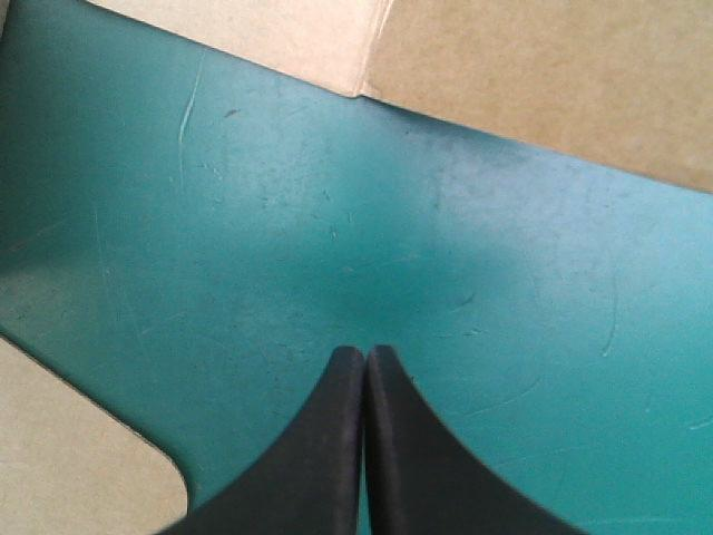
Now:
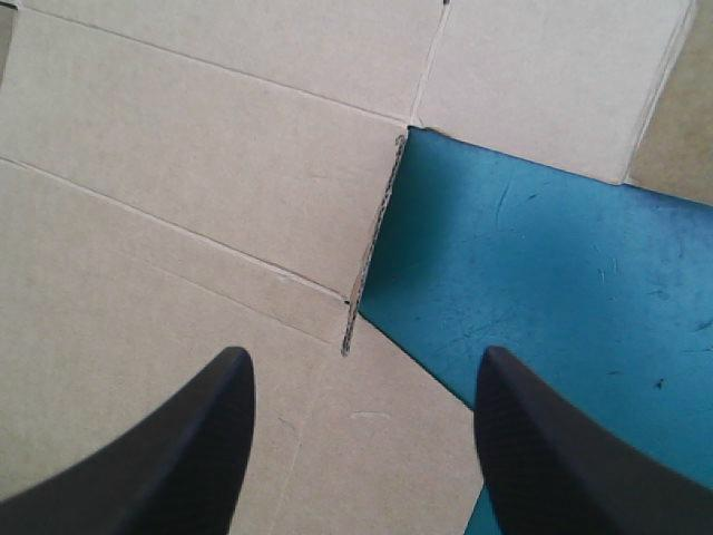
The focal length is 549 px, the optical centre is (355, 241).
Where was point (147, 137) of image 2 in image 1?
out of view
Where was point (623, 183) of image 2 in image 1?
[359, 94]
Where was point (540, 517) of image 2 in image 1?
on the gripper
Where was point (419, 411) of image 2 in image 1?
[75, 455]
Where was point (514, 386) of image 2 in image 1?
on the gripper
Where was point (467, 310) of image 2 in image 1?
[140, 296]
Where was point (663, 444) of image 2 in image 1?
hidden
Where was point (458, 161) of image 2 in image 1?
[106, 45]
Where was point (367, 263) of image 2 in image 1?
out of view
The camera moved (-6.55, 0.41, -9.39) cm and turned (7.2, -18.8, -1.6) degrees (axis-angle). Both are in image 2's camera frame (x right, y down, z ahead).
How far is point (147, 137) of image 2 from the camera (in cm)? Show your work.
Match in image 1: out of view, so can't triangulate
Depth ≈ 33.5 cm
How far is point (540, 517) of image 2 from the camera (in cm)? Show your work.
Match in image 1: it moves with the camera, so can't triangulate
Depth ≈ 8.4 cm
